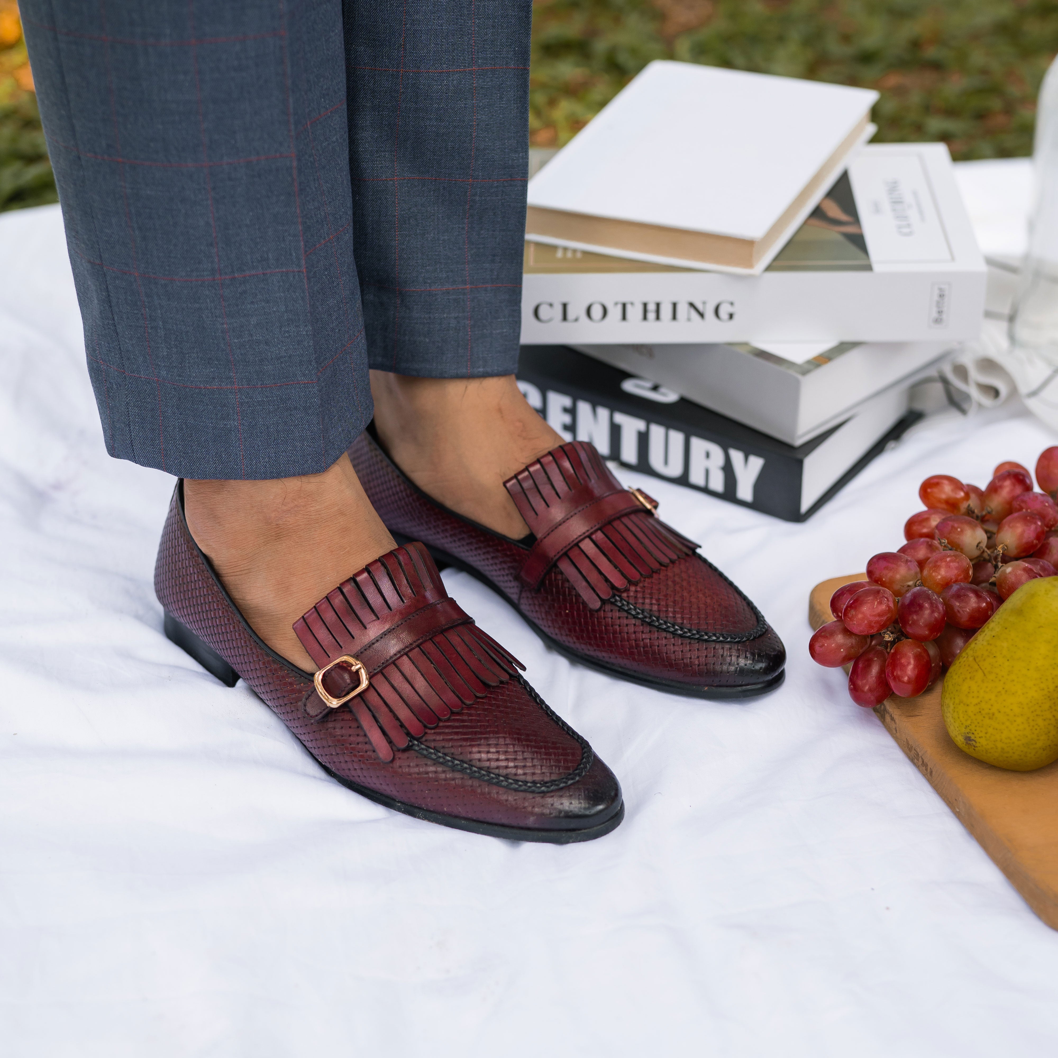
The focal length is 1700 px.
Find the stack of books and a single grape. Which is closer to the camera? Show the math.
Stack of books: at (742, 284), depth ≈ 98.3 cm
Single grape: at (869, 678), depth ≈ 82.4 cm
Compare the depths: 82.4 < 98.3
Closer to the camera: single grape
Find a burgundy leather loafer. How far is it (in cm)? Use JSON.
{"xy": [402, 698], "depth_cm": 78.5}
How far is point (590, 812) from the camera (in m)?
0.772
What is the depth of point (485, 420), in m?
0.895
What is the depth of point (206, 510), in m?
0.828
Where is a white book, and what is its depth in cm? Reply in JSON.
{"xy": [807, 287], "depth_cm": 98.4}
